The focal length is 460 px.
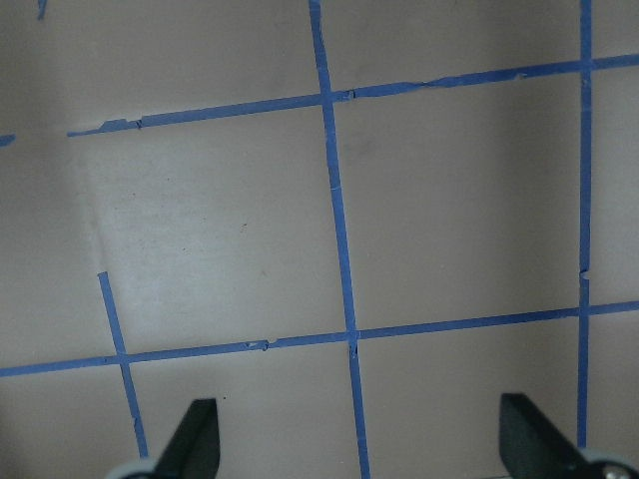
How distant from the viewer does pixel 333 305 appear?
1.581 ft

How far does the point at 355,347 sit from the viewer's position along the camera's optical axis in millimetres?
493

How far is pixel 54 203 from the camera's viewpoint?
18.05 inches

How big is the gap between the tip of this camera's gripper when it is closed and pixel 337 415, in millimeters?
378

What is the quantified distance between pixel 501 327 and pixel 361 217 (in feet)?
0.622

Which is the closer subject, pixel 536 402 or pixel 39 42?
pixel 39 42

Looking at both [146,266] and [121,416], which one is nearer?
[146,266]

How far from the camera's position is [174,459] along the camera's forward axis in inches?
4.40

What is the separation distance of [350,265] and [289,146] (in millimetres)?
134

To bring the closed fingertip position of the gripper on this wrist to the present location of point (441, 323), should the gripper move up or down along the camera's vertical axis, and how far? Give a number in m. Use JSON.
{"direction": "down", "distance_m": 0.029}

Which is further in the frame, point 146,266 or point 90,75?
point 146,266

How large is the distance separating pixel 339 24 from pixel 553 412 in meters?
0.461

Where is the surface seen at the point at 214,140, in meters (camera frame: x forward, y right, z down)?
(0.442, -0.102, -0.096)

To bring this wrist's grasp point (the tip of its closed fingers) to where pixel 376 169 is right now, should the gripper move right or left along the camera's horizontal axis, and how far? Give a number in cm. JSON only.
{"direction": "right", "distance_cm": 4.2}

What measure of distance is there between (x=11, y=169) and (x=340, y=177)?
0.322 metres

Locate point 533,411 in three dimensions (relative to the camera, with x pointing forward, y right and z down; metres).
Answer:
(0.130, 0.060, 0.048)

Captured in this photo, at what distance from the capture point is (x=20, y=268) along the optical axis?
47.6 cm

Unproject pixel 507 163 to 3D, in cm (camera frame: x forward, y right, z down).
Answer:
(44.4, 17.9, -7.5)

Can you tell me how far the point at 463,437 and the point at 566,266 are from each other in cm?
21.9

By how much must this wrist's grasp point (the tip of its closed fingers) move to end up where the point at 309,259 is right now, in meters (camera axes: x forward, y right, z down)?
(0.310, -0.024, -0.039)

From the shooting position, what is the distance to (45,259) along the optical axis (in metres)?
0.473

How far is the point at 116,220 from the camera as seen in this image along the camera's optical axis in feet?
1.516

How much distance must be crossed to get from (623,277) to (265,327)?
371 mm

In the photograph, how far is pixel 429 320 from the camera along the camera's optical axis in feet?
1.592

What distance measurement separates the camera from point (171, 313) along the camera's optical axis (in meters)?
0.486
